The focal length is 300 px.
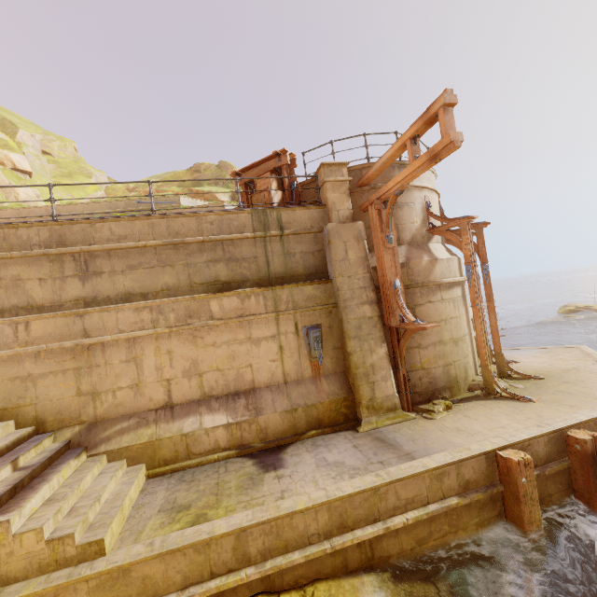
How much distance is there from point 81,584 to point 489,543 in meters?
6.75

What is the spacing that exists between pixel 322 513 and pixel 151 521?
2.85 metres

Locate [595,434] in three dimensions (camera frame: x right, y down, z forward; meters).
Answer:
(5.75, 2.63, 5.78)

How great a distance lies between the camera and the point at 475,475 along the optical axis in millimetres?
5609

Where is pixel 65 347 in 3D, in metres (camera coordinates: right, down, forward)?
(-5.07, 1.07, 6.51)

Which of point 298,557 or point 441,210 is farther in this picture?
point 441,210

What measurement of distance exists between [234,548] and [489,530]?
186 inches

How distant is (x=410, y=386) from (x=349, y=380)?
1805 mm

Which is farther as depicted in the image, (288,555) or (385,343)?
(385,343)

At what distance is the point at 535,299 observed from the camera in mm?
59062

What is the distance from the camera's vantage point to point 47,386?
648 centimetres

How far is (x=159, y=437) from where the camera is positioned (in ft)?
21.6

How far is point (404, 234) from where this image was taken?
8797mm

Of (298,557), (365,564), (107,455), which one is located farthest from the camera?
(107,455)

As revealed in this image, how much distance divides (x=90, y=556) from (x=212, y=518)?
1672 millimetres

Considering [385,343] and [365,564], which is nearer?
[365,564]

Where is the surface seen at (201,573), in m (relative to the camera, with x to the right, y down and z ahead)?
(-1.45, 4.07, 4.43)

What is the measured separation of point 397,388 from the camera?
8234 millimetres

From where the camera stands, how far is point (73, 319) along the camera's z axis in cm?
666

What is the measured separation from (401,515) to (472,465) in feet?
5.45

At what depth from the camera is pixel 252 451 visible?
6898mm

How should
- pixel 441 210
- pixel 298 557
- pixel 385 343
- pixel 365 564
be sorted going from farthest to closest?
pixel 441 210
pixel 385 343
pixel 365 564
pixel 298 557

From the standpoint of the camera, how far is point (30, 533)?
4.11 m
